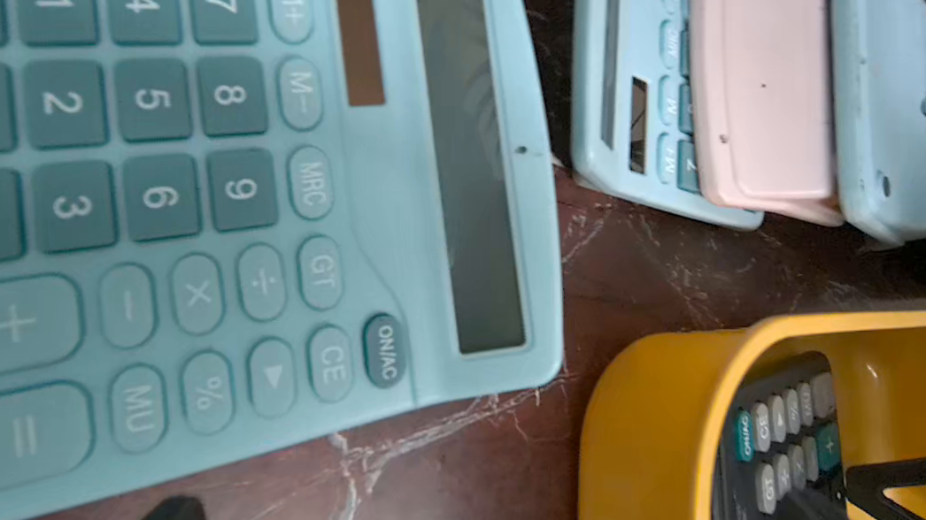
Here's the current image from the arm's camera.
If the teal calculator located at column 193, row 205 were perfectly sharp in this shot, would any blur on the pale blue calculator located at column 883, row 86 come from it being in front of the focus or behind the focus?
behind the focus
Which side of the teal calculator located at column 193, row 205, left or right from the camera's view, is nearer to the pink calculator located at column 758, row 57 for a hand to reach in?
right
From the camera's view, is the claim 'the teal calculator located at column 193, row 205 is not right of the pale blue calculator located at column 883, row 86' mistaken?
no
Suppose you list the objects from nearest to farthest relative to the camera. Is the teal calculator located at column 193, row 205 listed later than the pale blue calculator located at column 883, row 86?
no
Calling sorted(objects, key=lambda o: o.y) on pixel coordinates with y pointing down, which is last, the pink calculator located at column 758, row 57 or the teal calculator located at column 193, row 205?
the teal calculator
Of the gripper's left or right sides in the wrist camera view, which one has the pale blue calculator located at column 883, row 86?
right
